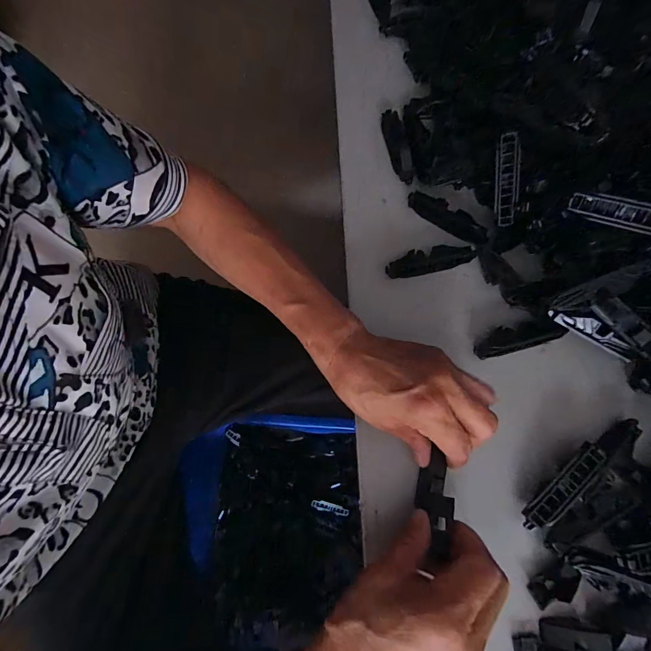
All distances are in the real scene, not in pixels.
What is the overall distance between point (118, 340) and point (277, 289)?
0.118 metres

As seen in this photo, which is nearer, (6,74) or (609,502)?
(6,74)

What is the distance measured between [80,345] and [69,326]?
0.015 m

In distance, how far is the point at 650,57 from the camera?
0.287 metres

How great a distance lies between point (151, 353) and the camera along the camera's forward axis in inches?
16.49

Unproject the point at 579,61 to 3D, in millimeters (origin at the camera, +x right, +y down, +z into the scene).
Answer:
(217, -226, 315)

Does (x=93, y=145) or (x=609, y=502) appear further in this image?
(x=609, y=502)

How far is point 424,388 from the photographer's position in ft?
0.782

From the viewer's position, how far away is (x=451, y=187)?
34.1cm

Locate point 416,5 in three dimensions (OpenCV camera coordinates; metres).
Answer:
(0.100, -0.353, 0.407)

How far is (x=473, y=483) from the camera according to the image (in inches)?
11.94

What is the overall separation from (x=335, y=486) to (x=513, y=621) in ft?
1.556

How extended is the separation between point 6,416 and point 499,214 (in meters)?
0.383

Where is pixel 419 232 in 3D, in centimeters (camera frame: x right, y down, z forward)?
(8.8, -8.7, 34.4)

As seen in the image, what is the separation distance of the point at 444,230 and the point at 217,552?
0.698m

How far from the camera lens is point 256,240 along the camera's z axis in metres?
0.303

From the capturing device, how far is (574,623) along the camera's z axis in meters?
0.261

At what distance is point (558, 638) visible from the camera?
257mm

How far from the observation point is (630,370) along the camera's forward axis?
1.004 ft

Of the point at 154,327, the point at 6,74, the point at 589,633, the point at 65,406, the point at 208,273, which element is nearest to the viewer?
the point at 6,74

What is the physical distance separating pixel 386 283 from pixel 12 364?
0.270 meters

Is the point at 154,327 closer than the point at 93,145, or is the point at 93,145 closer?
the point at 93,145

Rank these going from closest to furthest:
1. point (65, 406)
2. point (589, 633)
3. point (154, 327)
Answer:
1. point (65, 406)
2. point (589, 633)
3. point (154, 327)
